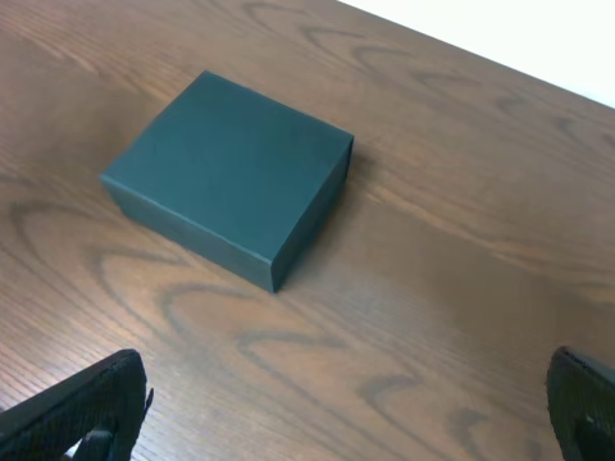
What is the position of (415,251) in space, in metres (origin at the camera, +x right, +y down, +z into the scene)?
(0.130, 0.025, 0.490)

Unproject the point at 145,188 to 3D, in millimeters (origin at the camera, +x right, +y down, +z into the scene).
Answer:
(-159, -41, 424)

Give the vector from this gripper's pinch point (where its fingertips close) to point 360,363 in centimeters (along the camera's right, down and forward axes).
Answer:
(4.8, 10.3, 33.3)

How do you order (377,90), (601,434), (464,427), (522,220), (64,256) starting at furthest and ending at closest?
(377,90)
(522,220)
(64,256)
(464,427)
(601,434)

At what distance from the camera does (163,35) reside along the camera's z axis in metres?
0.66

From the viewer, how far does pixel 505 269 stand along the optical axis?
0.48 metres

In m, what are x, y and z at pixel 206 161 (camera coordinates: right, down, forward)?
(-0.103, -0.071, 0.440)

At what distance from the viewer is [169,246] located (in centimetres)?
48.7

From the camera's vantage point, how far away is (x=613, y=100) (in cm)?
62.5

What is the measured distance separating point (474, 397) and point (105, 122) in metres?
0.56

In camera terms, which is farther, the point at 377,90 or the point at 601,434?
the point at 377,90

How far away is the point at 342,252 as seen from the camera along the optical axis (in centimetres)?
48.8

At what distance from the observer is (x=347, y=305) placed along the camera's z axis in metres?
0.46

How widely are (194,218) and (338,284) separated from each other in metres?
0.17

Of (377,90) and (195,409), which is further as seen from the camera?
(377,90)

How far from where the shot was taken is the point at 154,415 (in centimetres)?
40.3

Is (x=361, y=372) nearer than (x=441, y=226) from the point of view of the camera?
Yes

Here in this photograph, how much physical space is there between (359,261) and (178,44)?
44.6 centimetres

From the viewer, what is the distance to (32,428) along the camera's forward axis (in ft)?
0.23

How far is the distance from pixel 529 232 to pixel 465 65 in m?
0.31

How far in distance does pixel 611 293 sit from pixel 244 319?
1.417 feet

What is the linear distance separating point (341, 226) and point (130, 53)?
422 mm

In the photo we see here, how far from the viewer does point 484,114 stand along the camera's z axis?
603mm

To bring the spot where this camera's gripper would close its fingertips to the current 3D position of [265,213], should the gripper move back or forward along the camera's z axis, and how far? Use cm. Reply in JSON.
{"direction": "forward", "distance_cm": 31.8}

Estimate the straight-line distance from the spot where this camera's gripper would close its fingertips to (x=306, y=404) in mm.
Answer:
342

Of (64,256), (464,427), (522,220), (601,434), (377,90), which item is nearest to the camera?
(601,434)

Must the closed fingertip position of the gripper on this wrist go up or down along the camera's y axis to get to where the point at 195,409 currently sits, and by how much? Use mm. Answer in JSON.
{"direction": "down", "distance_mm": 136}
